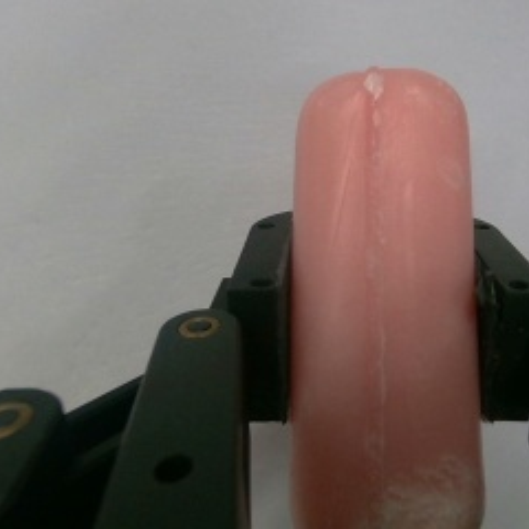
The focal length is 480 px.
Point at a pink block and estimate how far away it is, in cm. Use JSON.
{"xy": [386, 470], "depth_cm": 7.6}
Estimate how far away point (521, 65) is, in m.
0.155
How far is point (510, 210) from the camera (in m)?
0.145
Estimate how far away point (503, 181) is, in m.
0.147
